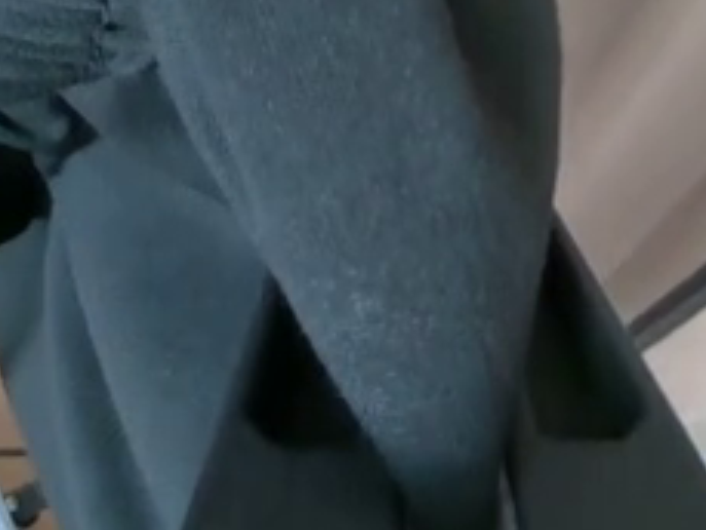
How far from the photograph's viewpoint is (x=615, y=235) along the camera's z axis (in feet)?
3.55

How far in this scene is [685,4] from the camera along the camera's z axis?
792 mm

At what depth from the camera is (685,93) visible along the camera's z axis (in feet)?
2.83

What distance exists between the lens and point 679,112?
88.2 centimetres

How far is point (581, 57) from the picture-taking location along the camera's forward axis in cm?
94.7
